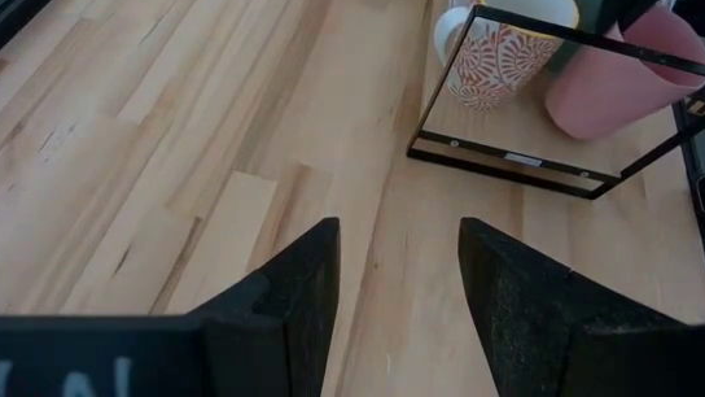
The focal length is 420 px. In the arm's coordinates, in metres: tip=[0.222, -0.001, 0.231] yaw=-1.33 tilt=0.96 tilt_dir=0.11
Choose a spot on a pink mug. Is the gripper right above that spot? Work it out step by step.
Pink mug: at (612, 87)
Where the gripper would land: (323, 377)
Offset right in the image ≈ 0.200 m
Offset up in the image ≈ 0.190 m
Image right, in the arm's axes = (cos(yaw), sin(yaw)) = (cos(-1.33), sin(-1.33)) = (0.238, -0.971)
Image up, in the arm's axes = (-sin(yaw), cos(yaw)) = (0.971, 0.238)
Move = offset right × image right + offset up × image up = 0.200 × (0.238, -0.971) + 0.190 × (0.971, 0.238) = (0.232, -0.149) m
Target = tip + move = (0.222, -0.001) + (0.232, -0.149) = (0.454, -0.150) m
Distance to move = √(0.232² + (-0.149)²) = 0.276 m
Lined up (within 0.02 m)? 0.276 ≥ 0.02, so no
